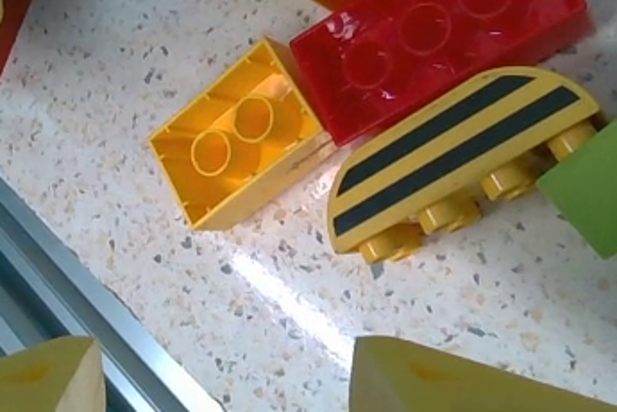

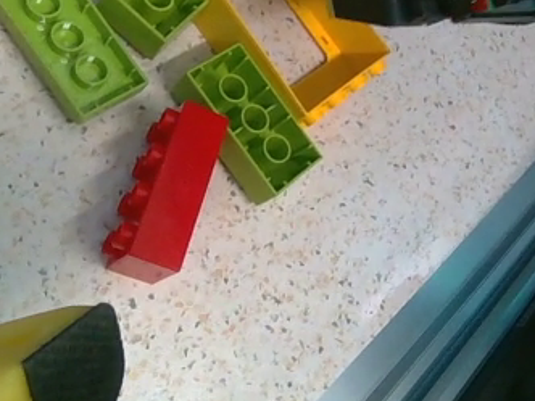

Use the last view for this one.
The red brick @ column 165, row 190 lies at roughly 22.7 centimetres from the camera.
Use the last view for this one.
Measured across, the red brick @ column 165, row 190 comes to 2.8 centimetres.
